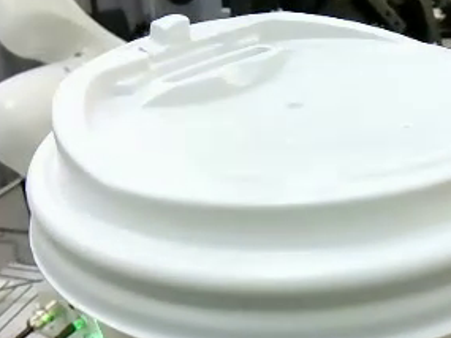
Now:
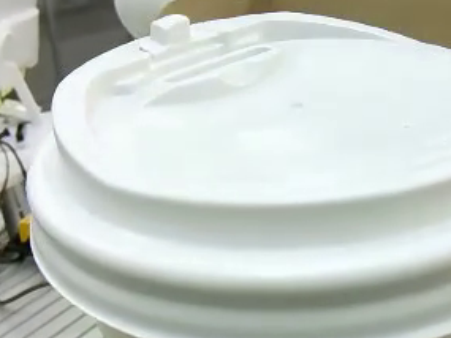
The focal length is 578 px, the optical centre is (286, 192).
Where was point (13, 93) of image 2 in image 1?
out of view
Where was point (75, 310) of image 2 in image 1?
out of view
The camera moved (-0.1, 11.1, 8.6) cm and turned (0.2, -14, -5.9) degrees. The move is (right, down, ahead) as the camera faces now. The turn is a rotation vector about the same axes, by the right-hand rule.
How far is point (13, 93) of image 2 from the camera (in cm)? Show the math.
Same point in image 1: out of view, so can't triangulate
Depth ≈ 104.1 cm
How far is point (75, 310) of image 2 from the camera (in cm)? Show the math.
Same point in image 1: out of view, so can't triangulate
Depth ≈ 64.0 cm
